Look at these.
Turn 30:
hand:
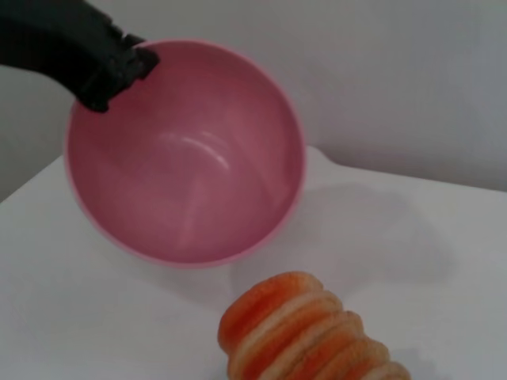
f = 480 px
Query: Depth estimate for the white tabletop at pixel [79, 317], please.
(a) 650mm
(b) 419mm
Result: (b) 419mm
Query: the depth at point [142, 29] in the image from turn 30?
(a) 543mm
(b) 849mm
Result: (a) 543mm
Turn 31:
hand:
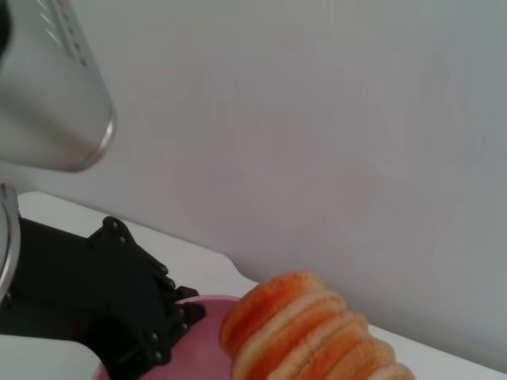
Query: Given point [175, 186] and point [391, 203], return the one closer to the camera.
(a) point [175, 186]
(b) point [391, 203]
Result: (b) point [391, 203]
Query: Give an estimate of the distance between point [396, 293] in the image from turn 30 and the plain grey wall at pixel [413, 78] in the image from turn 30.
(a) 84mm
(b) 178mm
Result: (b) 178mm
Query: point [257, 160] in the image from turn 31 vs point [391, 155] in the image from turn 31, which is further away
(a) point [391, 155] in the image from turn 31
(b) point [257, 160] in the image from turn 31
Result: (b) point [257, 160] in the image from turn 31
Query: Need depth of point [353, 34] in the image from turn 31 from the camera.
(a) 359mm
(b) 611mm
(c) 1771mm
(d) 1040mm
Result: (a) 359mm
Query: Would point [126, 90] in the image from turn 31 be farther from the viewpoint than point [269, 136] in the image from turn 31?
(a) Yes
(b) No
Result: (a) Yes
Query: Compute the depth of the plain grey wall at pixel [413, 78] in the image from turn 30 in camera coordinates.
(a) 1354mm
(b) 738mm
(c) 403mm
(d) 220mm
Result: (c) 403mm
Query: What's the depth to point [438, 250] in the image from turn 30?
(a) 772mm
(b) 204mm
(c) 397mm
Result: (c) 397mm
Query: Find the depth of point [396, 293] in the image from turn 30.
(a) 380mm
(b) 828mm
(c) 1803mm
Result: (a) 380mm
